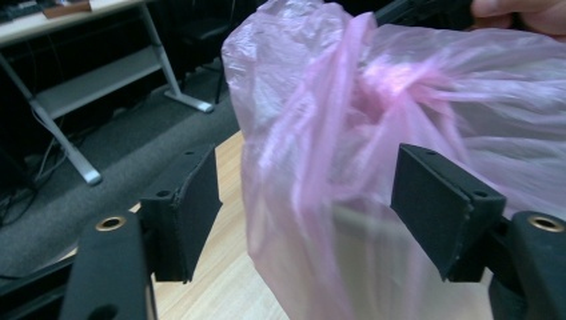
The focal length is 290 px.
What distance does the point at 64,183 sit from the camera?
151.0 centimetres

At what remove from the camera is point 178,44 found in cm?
206.3

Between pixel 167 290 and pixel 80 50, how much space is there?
1.828 m

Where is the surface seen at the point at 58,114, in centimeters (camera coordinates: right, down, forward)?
(-122.0, -25.1, 155.7)

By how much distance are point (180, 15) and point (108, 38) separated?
0.519 metres

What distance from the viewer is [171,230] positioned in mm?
76

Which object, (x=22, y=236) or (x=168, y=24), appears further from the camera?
(x=168, y=24)

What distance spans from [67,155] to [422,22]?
191.2cm

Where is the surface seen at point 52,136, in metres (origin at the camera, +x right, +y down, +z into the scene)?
(-1.323, -0.136, 1.650)

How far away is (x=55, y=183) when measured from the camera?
4.980 feet

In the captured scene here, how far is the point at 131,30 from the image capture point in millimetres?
1766

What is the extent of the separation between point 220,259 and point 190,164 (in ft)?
0.927

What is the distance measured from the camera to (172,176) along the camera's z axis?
85 mm

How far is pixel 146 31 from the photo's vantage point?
183.2 centimetres

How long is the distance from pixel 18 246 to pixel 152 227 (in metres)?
1.629

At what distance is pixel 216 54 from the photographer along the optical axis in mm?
2328

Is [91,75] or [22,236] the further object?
[91,75]

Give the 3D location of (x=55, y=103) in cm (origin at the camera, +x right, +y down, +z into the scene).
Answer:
(-122.0, -30.6, 153.9)

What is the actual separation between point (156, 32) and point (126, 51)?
0.751ft

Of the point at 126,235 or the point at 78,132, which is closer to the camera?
the point at 126,235

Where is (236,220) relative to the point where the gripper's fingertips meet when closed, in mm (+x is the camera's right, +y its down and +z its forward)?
(-71, 73, 273)

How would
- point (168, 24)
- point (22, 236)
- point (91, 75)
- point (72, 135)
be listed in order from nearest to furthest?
1. point (22, 236)
2. point (91, 75)
3. point (72, 135)
4. point (168, 24)

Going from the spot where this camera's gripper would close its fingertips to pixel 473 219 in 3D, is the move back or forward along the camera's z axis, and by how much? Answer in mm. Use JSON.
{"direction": "back", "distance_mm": 48}

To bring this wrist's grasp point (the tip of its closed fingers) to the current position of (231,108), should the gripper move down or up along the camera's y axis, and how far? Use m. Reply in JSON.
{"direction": "up", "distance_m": 0.346}

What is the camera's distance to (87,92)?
165.4cm

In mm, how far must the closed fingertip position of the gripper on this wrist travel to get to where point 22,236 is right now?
1670

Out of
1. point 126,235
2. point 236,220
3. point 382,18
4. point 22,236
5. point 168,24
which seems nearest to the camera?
point 126,235
